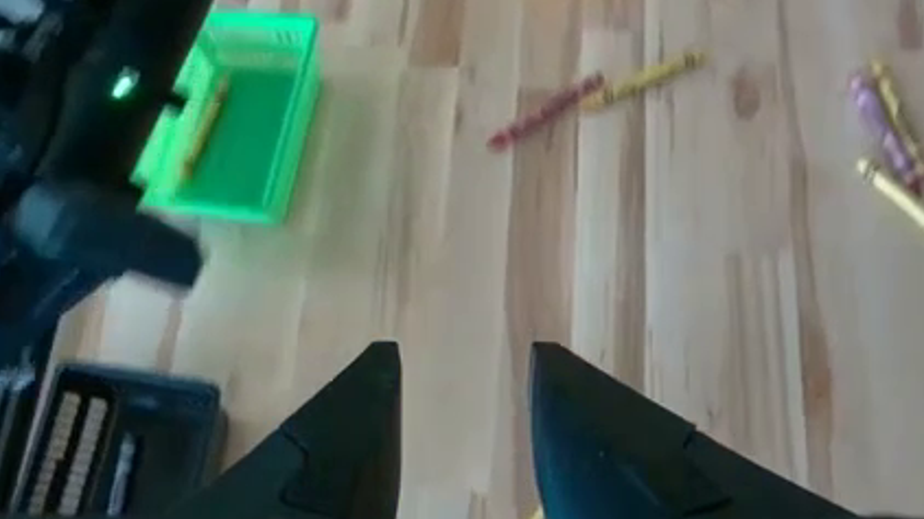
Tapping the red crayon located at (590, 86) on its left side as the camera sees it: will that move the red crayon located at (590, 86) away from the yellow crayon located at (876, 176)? no
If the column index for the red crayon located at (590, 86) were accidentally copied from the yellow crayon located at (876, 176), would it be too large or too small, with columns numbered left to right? too large
